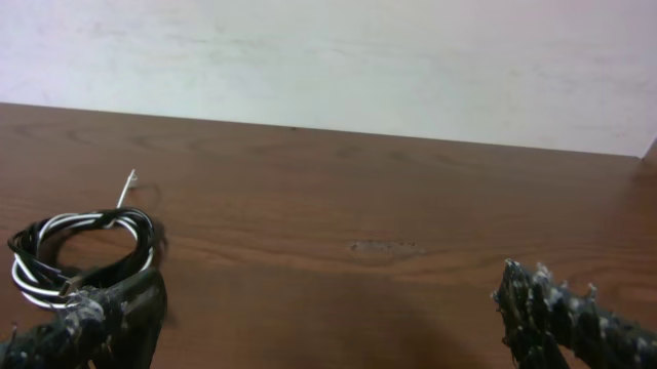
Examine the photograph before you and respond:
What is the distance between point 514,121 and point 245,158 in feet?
1.550

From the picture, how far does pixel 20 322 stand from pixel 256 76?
0.446 meters

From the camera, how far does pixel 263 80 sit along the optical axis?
1.886ft

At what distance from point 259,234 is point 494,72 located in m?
0.465

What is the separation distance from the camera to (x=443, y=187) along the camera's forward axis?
18.62 inches

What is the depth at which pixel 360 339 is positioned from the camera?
26.5 cm

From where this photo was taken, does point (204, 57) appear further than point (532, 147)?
No

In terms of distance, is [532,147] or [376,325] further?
[532,147]

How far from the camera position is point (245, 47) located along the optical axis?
549 mm

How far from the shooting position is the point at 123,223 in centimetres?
34.0

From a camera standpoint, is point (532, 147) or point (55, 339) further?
point (532, 147)

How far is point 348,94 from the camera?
581 mm

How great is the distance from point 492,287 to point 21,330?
40.0cm

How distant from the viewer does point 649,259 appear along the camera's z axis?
0.369 metres

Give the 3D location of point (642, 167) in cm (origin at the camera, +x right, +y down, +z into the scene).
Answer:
(55.2, -2.7, 57.6)

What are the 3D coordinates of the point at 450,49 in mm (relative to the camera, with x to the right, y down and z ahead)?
(201, -215, 535)

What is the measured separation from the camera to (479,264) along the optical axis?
34.5 cm
